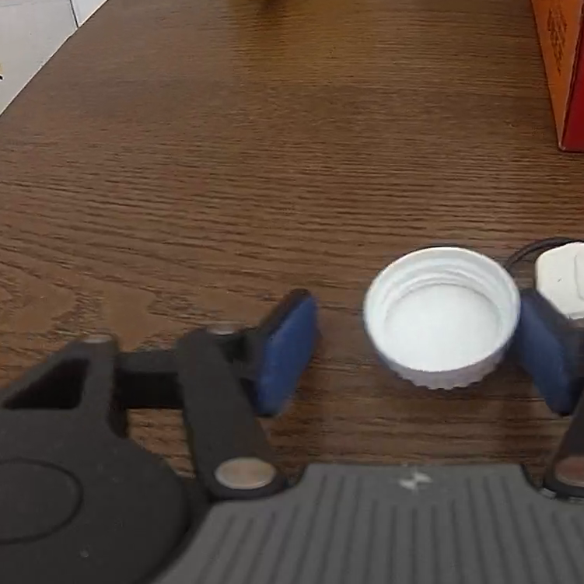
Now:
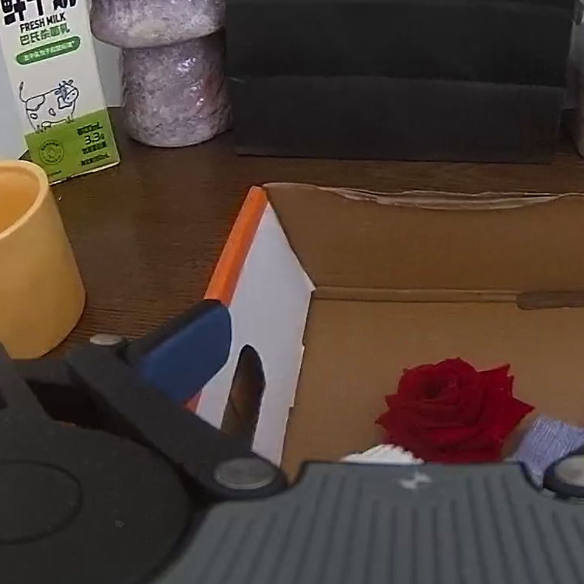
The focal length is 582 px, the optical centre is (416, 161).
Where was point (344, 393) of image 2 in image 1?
out of view
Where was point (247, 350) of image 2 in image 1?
out of view
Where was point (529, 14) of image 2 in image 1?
out of view
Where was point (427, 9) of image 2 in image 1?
out of view
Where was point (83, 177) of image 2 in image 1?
out of view
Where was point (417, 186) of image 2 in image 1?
out of view
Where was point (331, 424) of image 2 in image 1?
out of view
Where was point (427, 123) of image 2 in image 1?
out of view
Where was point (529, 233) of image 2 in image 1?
out of view
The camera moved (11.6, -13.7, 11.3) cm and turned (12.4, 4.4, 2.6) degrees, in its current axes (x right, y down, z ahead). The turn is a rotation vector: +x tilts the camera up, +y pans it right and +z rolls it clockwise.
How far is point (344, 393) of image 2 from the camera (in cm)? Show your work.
In image 1: out of view, so can't triangulate
Depth ≈ 25.0 cm
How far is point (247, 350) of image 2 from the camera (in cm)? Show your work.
In image 1: out of view, so can't triangulate
Depth ≈ 21.3 cm
